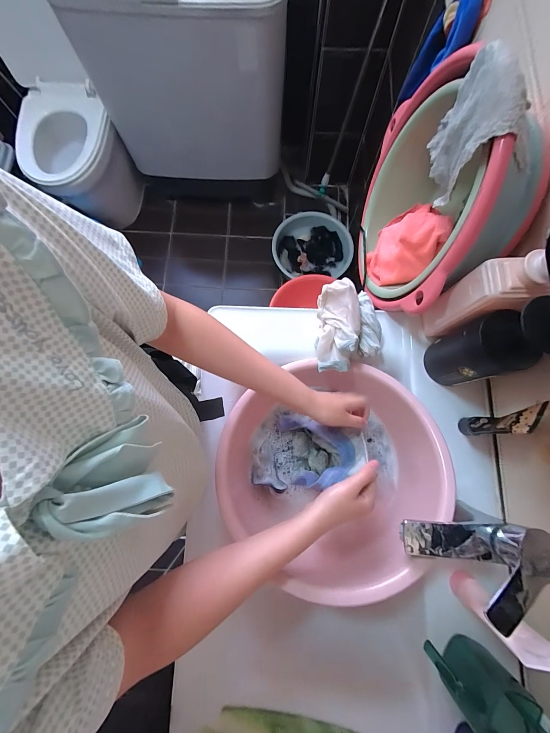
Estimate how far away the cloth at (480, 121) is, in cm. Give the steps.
Edge pixels: (500, 40), (435, 207)
True size ≈ 23.3 cm
Size in pixels = √((500 − 435)² + (207 − 40)²) = 179 px
Focal length ≈ 280 px
Depth = focal length × true size / size in pixels = 280 × 23.3 / 179 = 36.4 cm
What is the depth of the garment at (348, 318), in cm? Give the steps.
Edge pixels: (345, 277), (345, 371)
True size ≈ 16.2 cm
Size in pixels = 371 − 277 = 94 px
Depth = focal length × true size / size in pixels = 280 × 16.2 / 94 = 48.3 cm
